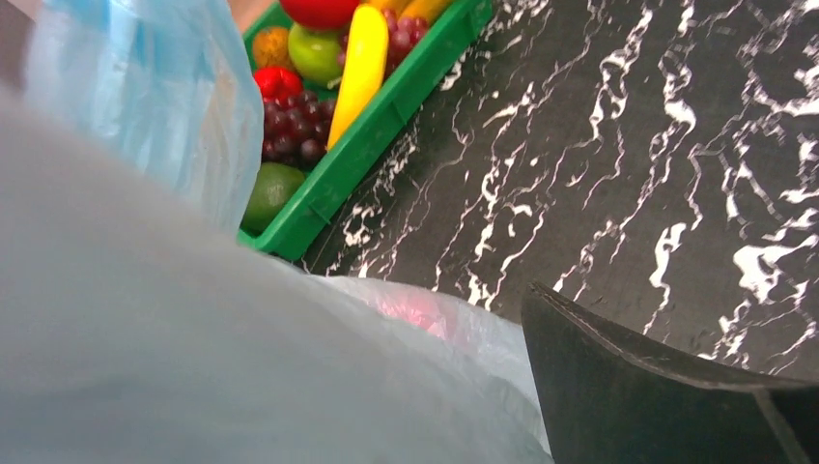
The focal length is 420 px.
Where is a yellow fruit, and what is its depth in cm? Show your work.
Location: (268, 47)
Opposite edges: (273, 27), (273, 65)
Span in the image = 65 - 27 = 38 px
True span: about 4.2 cm
Depth = focal length * true span / span in the image = 420 * 4.2 / 38 = 46.4 cm
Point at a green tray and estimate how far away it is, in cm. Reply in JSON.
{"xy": [308, 212], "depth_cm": 36.7}
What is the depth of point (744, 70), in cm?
34.0
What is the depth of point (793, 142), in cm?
30.4
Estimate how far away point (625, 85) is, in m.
0.37
